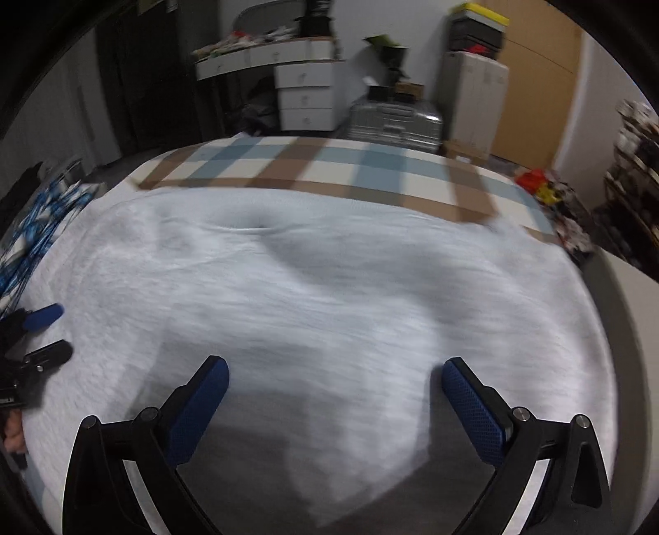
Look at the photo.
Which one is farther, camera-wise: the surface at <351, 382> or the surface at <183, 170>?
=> the surface at <183, 170>
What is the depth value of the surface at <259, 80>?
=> 143.6 cm
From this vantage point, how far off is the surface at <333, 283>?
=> 13.1 cm
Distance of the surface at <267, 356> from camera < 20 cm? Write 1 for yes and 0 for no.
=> 1
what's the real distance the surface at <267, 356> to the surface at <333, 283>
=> 5.0 cm
